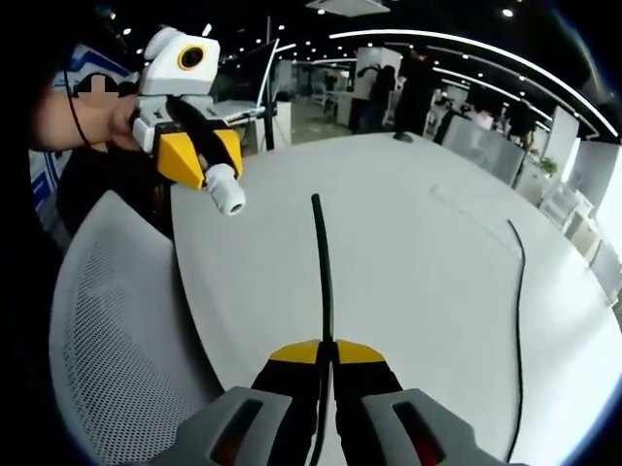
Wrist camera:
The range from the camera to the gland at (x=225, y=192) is 10.6 centimetres.
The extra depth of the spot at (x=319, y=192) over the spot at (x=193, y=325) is 21.3 centimetres.
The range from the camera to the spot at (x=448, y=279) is 27.5 centimetres.
